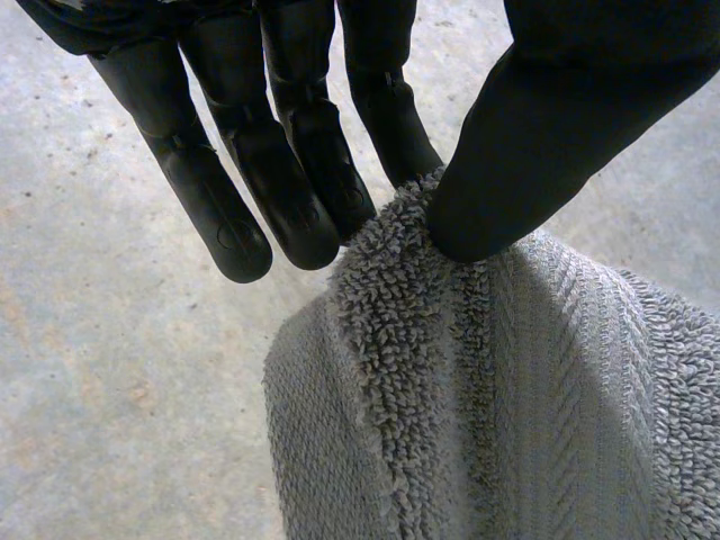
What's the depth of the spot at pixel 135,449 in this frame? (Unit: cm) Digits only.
59.9
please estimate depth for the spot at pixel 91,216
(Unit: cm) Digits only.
65.4
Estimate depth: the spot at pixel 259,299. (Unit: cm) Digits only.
68.6
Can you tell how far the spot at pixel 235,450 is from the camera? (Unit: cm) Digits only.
63.0
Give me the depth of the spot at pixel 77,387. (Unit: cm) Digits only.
59.9
